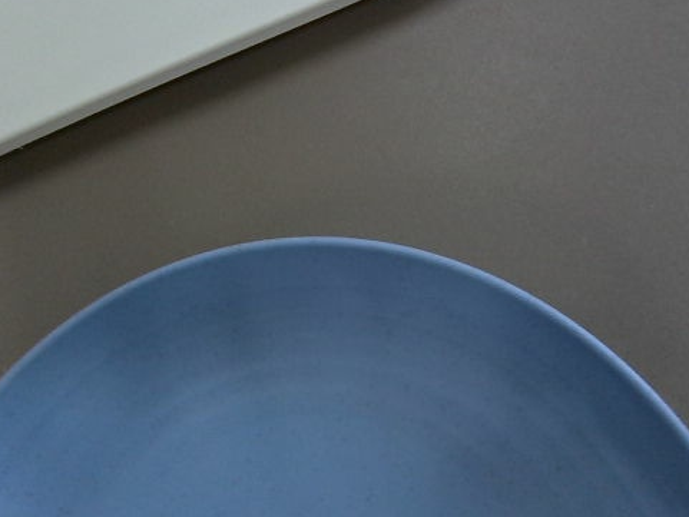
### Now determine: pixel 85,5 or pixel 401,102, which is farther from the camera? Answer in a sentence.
Given pixel 85,5 and pixel 401,102, the farther one from the lens is pixel 85,5.

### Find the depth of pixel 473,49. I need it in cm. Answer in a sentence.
The depth of pixel 473,49 is 22.3 cm.

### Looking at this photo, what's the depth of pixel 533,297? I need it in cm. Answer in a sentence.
In this image, the depth of pixel 533,297 is roughly 17.5 cm.

